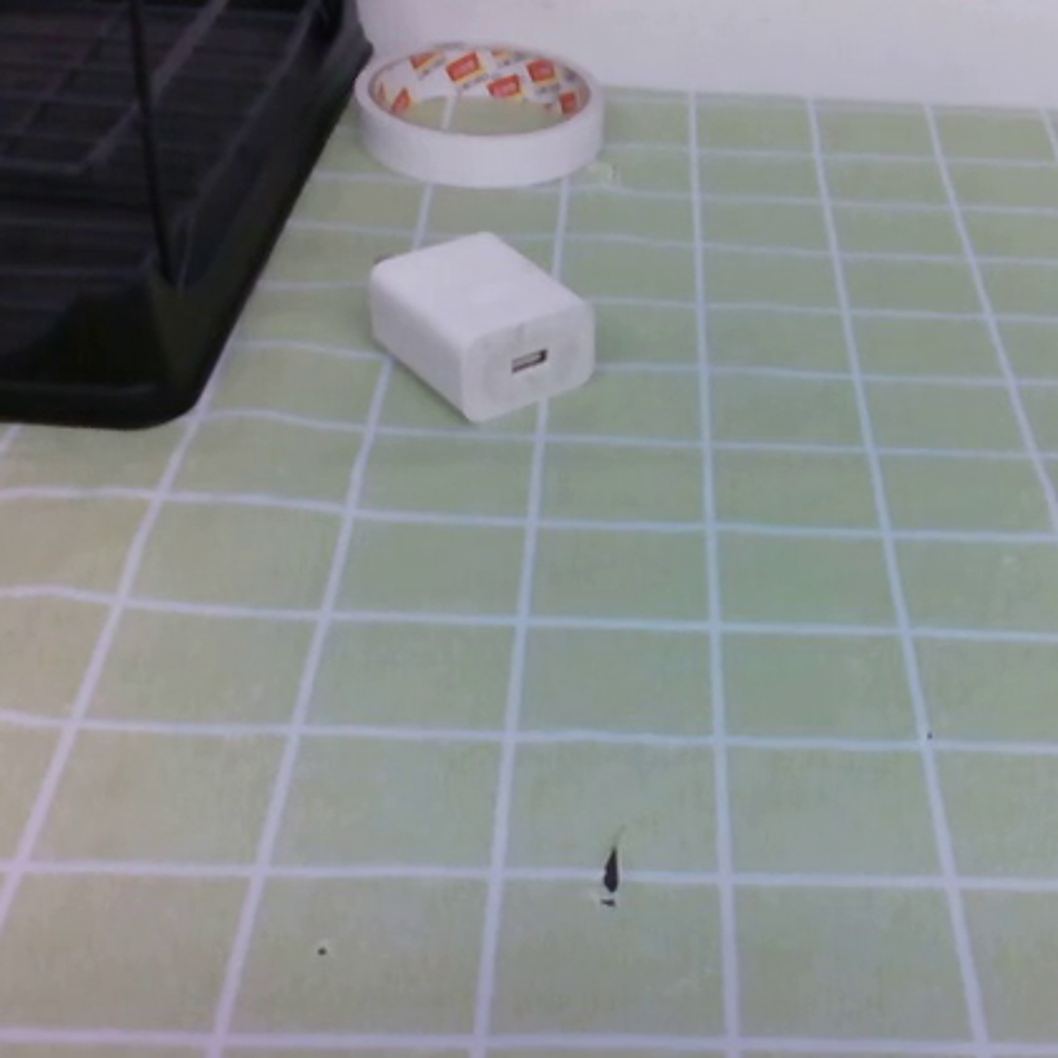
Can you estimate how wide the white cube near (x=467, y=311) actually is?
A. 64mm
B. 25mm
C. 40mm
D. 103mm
A
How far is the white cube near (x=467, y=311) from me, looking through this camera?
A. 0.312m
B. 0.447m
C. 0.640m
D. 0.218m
B
